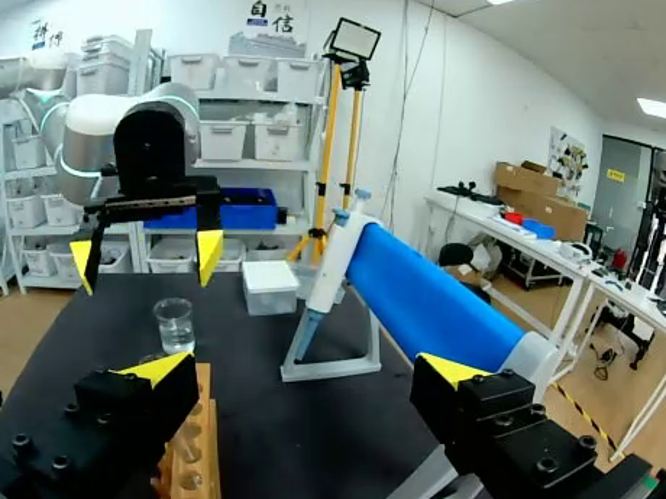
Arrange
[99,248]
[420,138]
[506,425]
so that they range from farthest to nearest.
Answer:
[420,138]
[99,248]
[506,425]

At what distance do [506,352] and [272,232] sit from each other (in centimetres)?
182.1

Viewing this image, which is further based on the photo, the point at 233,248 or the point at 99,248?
the point at 233,248

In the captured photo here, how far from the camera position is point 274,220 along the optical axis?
1.843 metres

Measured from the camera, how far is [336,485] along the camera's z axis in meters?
0.280

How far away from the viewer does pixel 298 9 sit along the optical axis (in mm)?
1868

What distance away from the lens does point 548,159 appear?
10.679ft

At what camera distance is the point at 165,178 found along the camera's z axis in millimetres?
251

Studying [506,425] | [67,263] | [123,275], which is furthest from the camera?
[67,263]

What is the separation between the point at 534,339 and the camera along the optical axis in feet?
0.441

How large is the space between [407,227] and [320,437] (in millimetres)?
2674

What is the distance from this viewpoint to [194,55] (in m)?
1.363

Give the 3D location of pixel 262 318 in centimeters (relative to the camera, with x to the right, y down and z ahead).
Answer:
(-14.0, 14.0, 59.3)

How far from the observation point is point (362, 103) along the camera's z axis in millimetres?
2281

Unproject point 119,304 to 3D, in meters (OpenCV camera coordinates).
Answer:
(-0.462, 0.122, 0.541)

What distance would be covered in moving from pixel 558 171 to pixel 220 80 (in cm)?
425.4

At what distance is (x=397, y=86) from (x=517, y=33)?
5.312 feet

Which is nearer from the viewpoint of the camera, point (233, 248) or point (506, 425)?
point (506, 425)

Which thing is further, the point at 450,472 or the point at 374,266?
the point at 374,266

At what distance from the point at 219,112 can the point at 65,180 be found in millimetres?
1887

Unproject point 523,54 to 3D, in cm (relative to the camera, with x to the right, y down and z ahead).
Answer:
(234.3, -230.9, 256.6)

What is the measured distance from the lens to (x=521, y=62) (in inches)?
103.81

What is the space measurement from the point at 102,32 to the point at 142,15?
0.369 m
